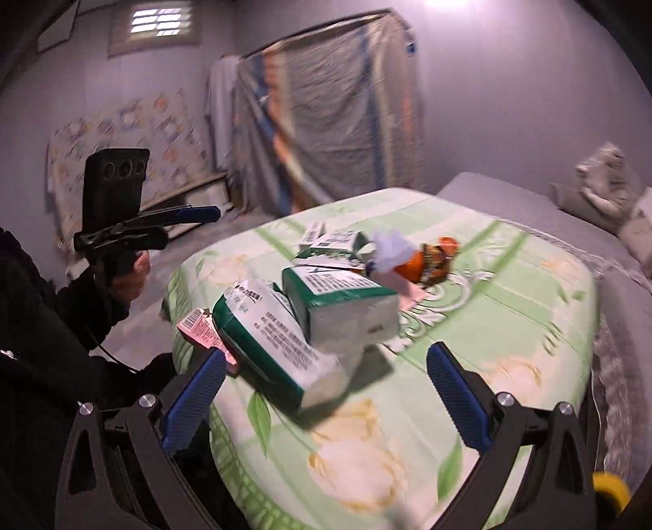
Question: If I drew a straight line from point [399, 137] to point [243, 413], how long would it be? Give it in cm. Round it. Answer in JSON.
Answer: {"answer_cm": 159}

Question: Looking at this photo, what's the depth of point [362, 390]? Give it in cm. Round it. Answer in JSON.
Answer: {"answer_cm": 24}

Question: Estimate the camera's range to point [252, 82]. Give it in cm. Round it. Answer in JSON.
Answer: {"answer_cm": 163}

Question: I want to know how far point [217, 79] is from the camera. Give it in cm. Round it. Answer in JSON.
Answer: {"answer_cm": 184}

Question: Depth reading at point [126, 295]? Give it in cm. Round it. Answer in JSON.
Answer: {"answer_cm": 24}

Question: What is the depth value of point [452, 389]? Give it in cm. Round it. Answer in JSON.
Answer: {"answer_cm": 8}

Question: How far is it from point [217, 79] over to point [452, 389]? Give it in cm. Round it. Answer in JSON.
Answer: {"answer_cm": 302}

